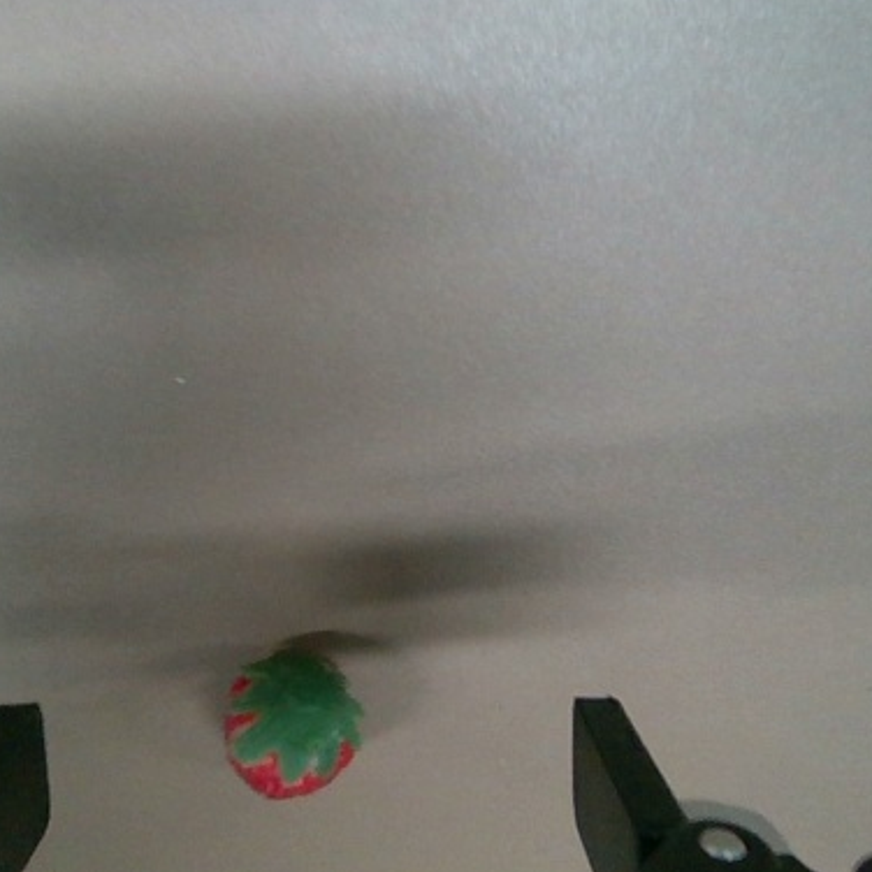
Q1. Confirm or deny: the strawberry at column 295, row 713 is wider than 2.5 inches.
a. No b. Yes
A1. a

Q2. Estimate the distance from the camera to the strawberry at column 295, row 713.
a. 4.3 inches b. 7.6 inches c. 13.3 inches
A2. b

